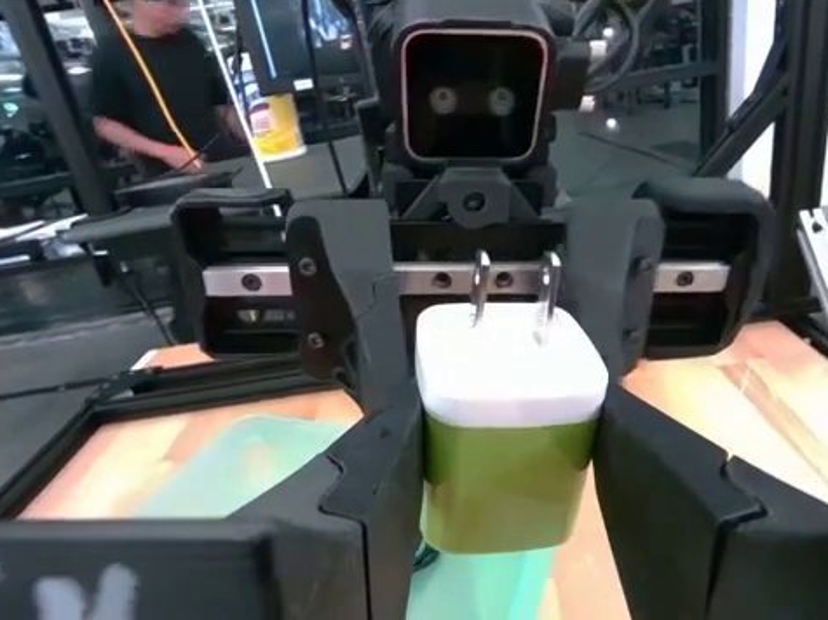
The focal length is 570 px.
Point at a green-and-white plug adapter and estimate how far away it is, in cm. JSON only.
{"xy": [506, 427], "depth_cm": 9.3}
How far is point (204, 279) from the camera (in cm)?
17.5
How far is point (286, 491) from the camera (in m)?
0.063
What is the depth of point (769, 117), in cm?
49.7
